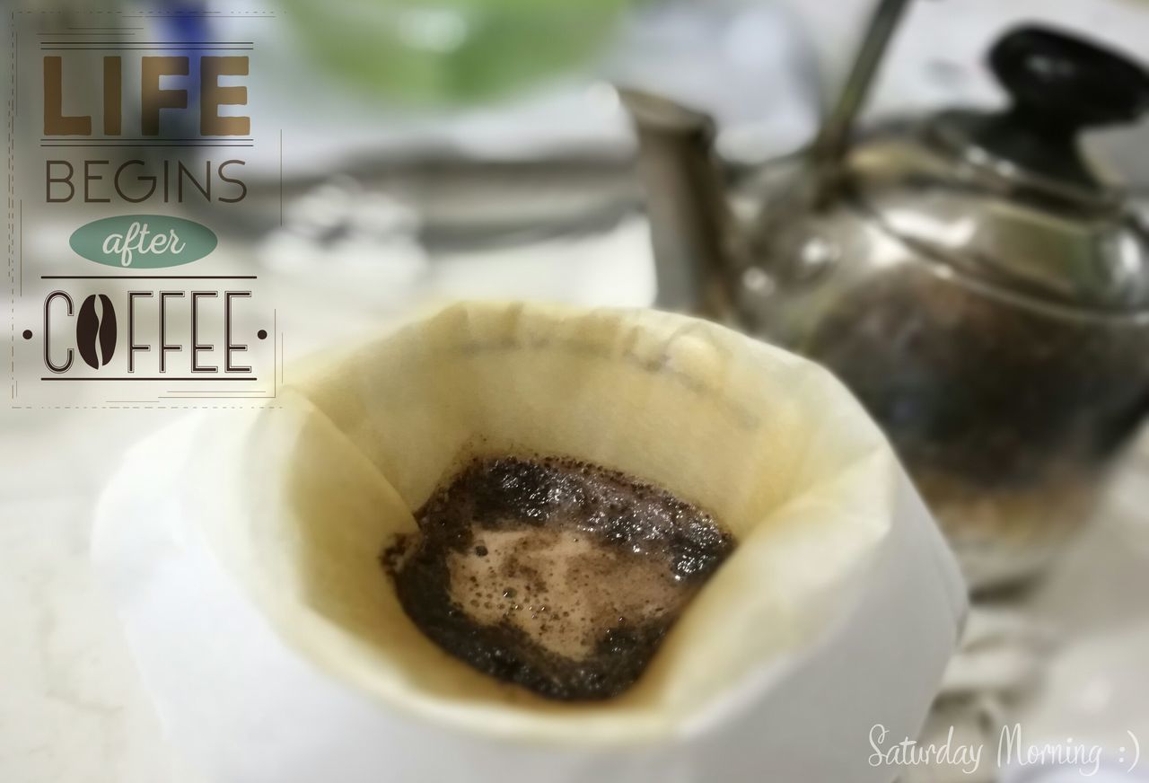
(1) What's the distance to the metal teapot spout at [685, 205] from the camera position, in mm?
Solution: 317 millimetres
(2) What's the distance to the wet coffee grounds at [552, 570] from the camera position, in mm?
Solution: 182 millimetres
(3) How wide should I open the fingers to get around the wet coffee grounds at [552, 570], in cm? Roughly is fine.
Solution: 5 centimetres
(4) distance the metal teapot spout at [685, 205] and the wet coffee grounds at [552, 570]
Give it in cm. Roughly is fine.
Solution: 16 centimetres
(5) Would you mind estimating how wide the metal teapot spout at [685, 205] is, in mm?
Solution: 22 millimetres
